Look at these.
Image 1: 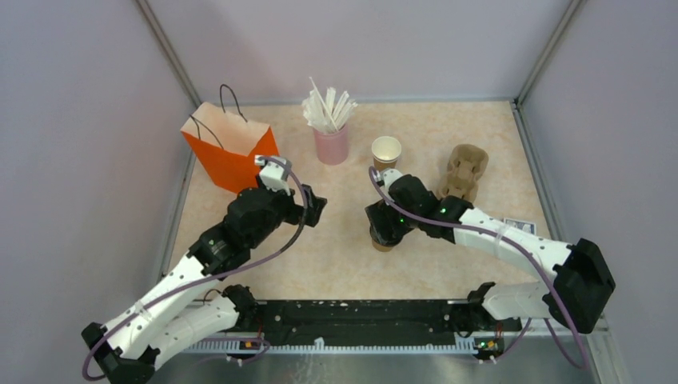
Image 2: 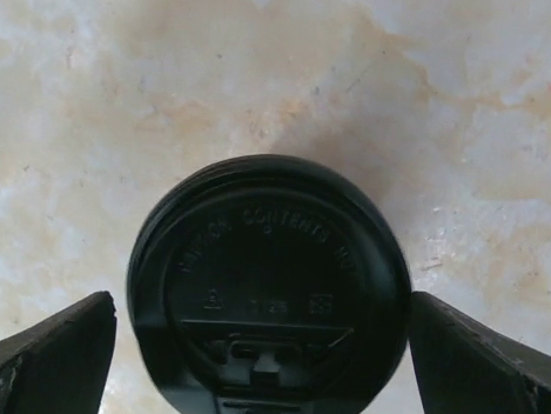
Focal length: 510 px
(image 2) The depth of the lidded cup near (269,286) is 145 millimeters.
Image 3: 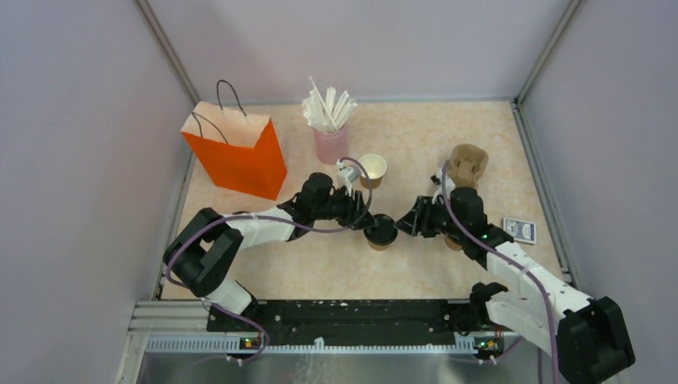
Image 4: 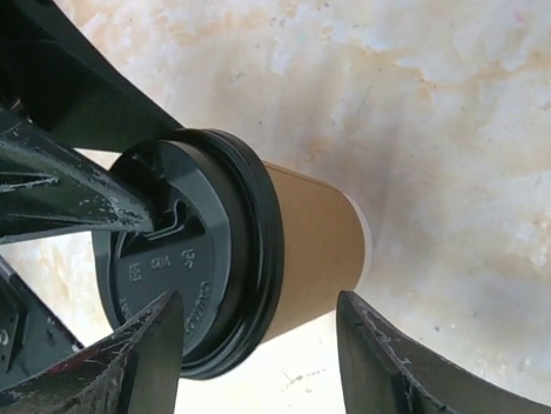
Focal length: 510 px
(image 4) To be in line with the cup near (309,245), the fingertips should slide 17 millimeters right.
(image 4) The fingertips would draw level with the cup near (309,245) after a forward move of 34 millimeters.
